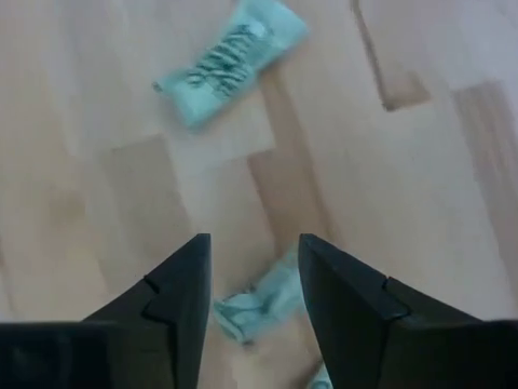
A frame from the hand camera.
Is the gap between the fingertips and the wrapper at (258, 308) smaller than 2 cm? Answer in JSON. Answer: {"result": false}
